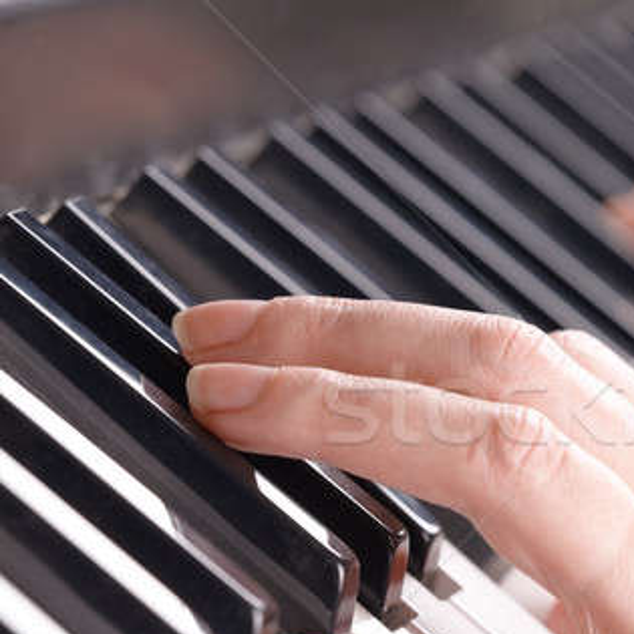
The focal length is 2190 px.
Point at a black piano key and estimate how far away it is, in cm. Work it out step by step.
Location: (174, 369)
Endpoints: (29, 216), (403, 574)
Apparent size = sqrt((403 - 29)^2 + (574 - 216)^2) = 518 px
Real size: about 8.0 cm
Depth = focal length * real size / apparent size = 2190 * 8.0 / 518 = 33.8 cm
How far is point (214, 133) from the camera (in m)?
0.38
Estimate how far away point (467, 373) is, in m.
0.34
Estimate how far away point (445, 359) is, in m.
0.34
